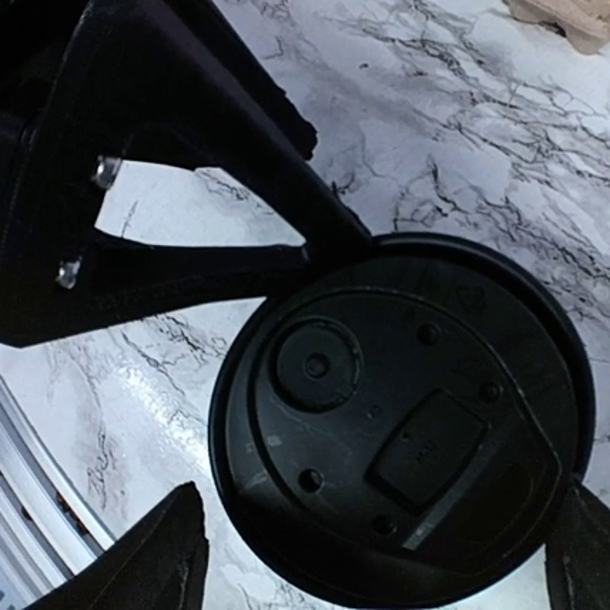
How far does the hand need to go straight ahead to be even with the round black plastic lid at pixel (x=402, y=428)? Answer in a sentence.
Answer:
Projected onto the approach axis, the distance from the fingertips to the round black plastic lid at pixel (x=402, y=428) comes to 1.1 centimeters.
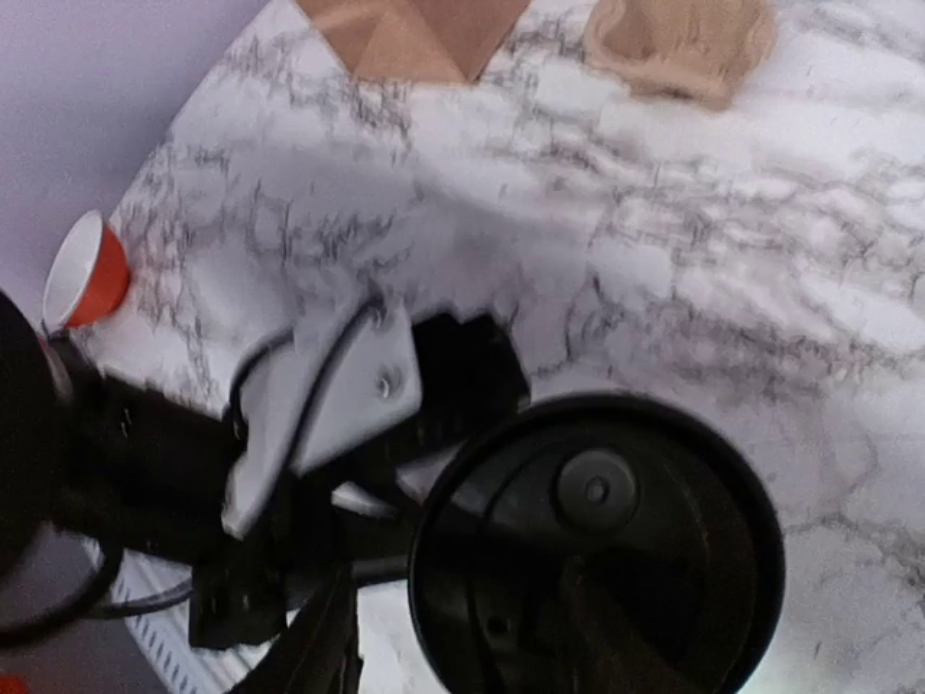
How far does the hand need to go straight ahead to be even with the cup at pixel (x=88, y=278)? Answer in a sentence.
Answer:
Projected onto the approach axis, the distance from the fingertips to the cup at pixel (x=88, y=278) comes to 27.4 centimeters.
